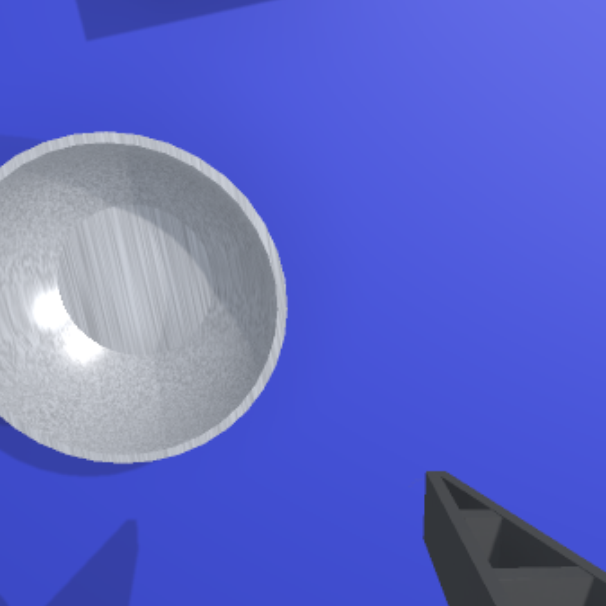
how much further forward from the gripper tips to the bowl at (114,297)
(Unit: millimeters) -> about 127 millimeters
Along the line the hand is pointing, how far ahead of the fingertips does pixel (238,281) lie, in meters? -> about 0.119 meters
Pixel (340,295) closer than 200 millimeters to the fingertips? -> yes
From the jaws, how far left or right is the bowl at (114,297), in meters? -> left: 0.044 meters
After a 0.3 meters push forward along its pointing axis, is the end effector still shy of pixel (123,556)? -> no
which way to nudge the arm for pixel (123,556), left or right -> left
